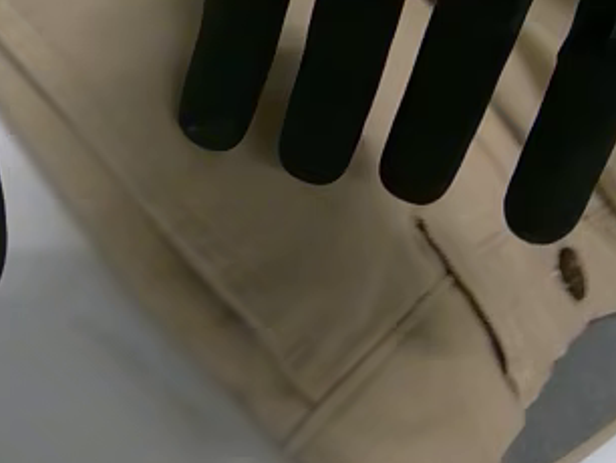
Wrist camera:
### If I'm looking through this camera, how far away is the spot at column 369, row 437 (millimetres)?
166

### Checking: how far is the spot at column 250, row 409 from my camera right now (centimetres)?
16.1

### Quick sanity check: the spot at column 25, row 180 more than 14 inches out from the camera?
No.

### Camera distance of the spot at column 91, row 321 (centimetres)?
15.3

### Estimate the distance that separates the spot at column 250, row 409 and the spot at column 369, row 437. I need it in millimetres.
26

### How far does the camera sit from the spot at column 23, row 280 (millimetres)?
149

